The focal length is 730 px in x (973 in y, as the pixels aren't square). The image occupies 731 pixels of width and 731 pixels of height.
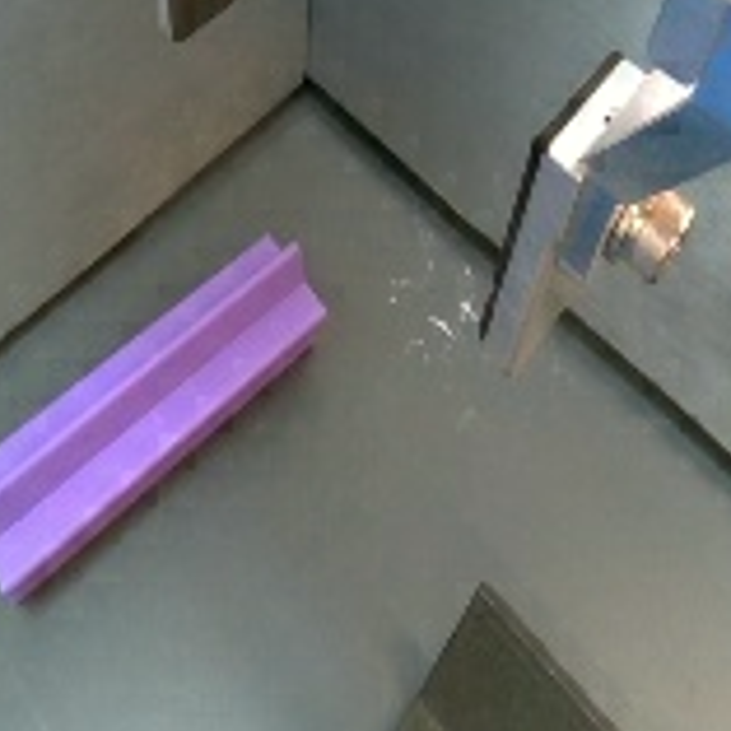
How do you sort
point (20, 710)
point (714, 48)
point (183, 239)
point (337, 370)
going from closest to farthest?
point (714, 48)
point (20, 710)
point (337, 370)
point (183, 239)

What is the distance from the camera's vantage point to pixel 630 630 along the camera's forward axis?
0.972 ft

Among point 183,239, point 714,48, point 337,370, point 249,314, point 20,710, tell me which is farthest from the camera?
point 183,239

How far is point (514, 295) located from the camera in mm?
130

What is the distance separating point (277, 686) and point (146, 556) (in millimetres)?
64

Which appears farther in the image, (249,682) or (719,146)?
(249,682)

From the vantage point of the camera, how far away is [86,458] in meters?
0.270

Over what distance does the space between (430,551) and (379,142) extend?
175mm

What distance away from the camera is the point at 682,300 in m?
0.327

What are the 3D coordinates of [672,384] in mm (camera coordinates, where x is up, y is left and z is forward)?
(-5, -131, 329)

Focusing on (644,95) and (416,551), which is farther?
(416,551)

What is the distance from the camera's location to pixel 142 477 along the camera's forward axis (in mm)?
276

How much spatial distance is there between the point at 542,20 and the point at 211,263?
18.0 centimetres

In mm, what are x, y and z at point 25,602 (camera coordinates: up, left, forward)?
(-69, 131, 275)

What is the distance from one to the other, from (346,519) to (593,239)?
20.3 cm

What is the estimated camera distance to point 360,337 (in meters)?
0.341

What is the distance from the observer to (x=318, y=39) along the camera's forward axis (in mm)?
397

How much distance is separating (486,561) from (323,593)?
0.217 ft

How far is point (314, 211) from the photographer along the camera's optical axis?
0.370m

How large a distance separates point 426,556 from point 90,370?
0.158 metres

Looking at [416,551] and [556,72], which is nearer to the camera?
[416,551]

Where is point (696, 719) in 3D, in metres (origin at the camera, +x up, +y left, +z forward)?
(-0.096, -0.119, 0.285)

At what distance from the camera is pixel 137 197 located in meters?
0.346
